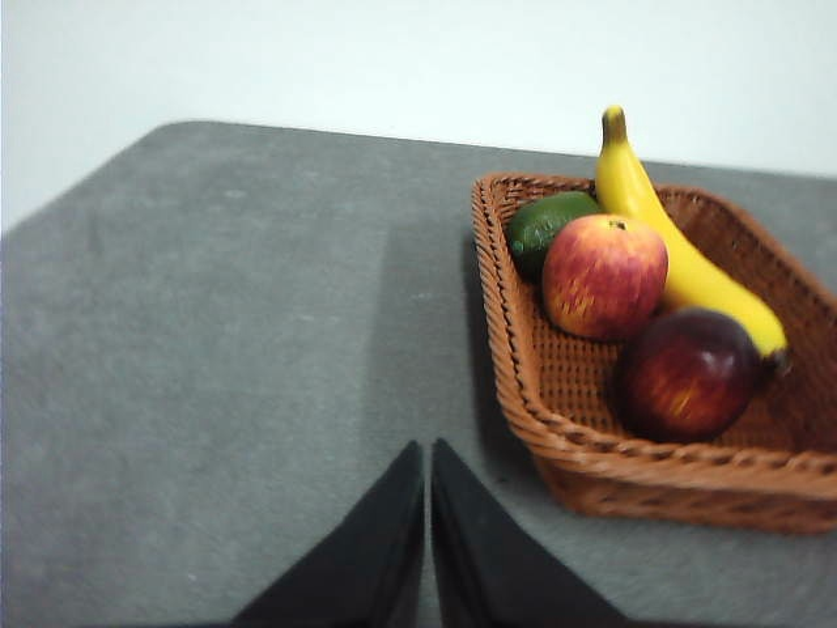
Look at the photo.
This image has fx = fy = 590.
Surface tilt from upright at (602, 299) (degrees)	2°
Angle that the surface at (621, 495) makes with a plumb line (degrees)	18°
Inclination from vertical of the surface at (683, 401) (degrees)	9°
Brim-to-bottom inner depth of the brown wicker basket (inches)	2 in
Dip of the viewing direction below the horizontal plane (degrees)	33°
